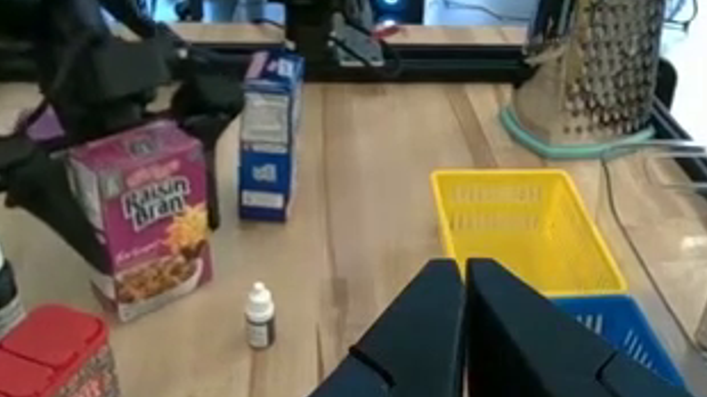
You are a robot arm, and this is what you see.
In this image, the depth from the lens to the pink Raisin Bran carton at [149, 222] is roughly 50 cm.
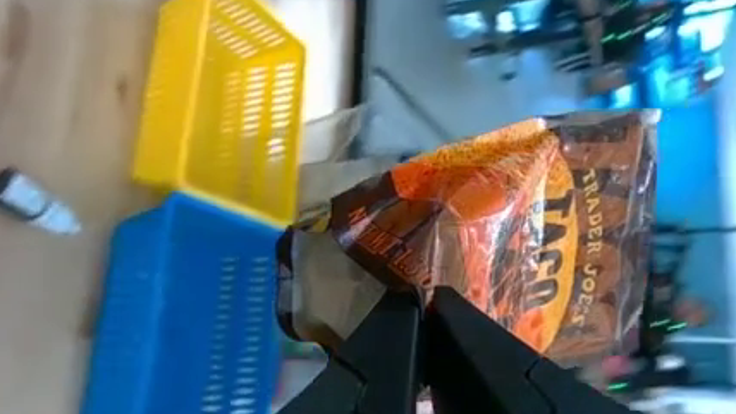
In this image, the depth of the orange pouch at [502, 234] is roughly 12 cm.
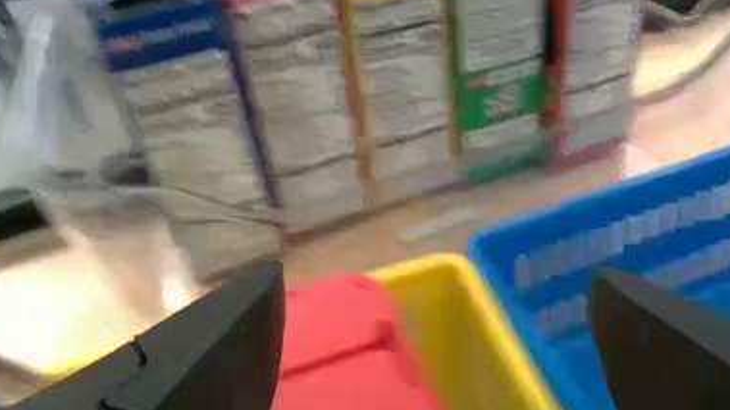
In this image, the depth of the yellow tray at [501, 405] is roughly 16 cm.
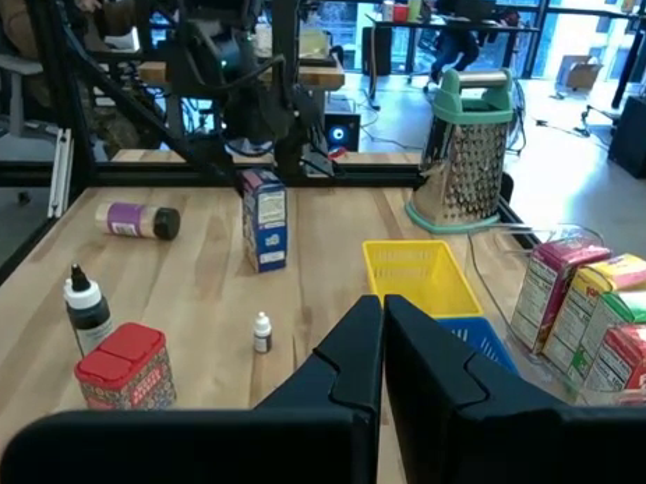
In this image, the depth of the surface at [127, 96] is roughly 76 cm.
